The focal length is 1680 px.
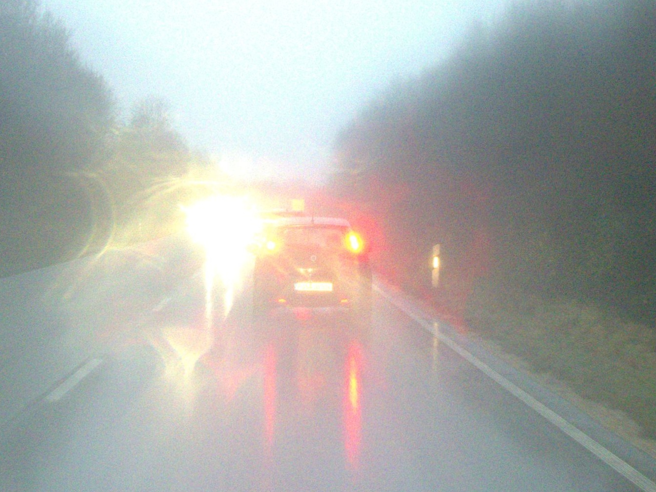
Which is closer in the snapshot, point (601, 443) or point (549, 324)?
point (601, 443)

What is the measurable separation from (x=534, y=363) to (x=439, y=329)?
14.1m

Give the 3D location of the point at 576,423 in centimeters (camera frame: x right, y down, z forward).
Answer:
(184, 130, 1246)

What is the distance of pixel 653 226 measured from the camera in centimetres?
3281

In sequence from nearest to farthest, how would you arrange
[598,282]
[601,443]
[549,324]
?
[601,443], [549,324], [598,282]

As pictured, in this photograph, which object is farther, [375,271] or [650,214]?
[650,214]

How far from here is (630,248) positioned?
3144 centimetres

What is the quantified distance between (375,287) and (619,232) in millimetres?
10146

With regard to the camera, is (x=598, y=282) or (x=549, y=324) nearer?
(x=549, y=324)

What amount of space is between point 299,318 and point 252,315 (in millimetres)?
636

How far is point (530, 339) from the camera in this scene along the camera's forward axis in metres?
19.4

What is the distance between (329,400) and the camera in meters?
22.4

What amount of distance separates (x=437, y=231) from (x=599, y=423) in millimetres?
18649

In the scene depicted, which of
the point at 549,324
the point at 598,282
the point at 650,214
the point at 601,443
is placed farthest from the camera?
the point at 598,282

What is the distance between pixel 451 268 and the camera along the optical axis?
31348 millimetres

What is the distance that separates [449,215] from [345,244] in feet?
29.9

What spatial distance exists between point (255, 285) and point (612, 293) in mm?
15382

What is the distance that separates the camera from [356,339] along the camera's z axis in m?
22.5

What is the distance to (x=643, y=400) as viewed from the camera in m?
13.4

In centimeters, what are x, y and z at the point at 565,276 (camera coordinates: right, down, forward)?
(539, 69, 3818)

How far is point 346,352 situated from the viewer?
22367 millimetres

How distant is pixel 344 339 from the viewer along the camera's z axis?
2243 cm

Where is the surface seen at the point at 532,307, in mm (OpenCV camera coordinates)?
(3080, 923, 25383)
